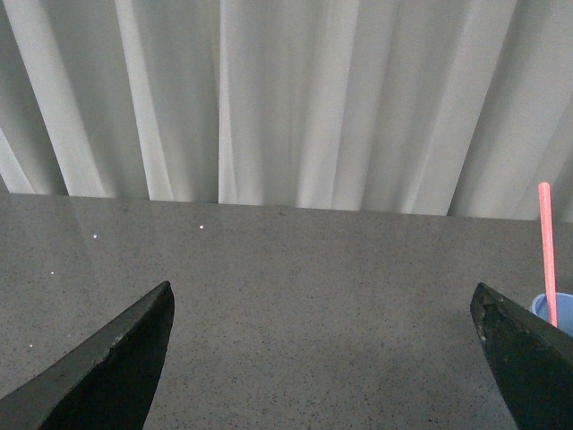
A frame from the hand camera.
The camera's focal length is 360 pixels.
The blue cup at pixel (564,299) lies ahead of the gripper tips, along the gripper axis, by 186 millimeters.
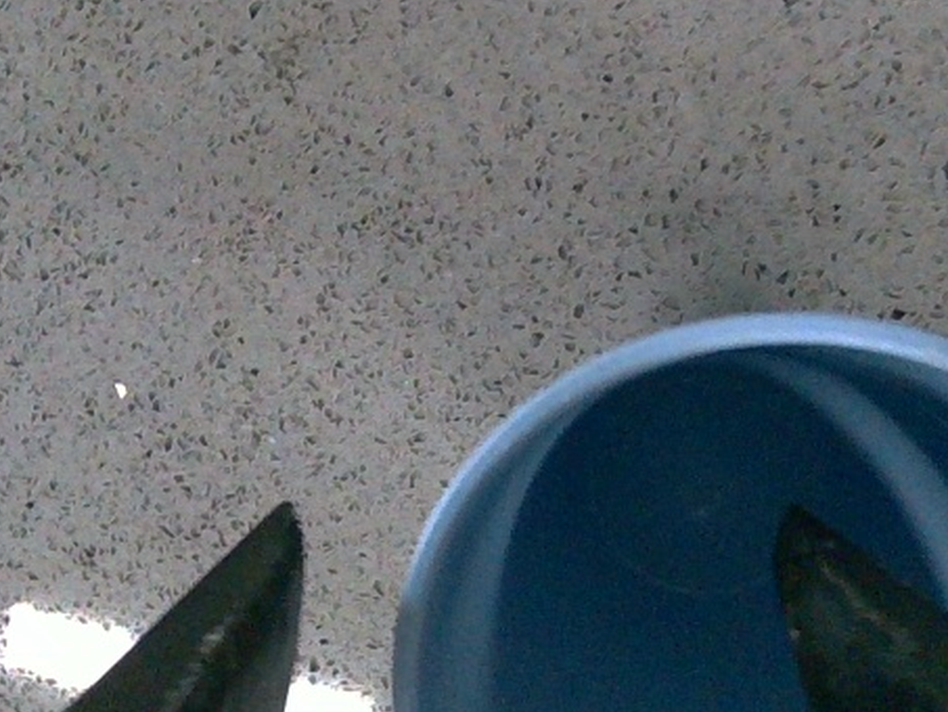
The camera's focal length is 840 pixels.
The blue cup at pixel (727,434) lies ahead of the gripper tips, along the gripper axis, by 64 millimeters.
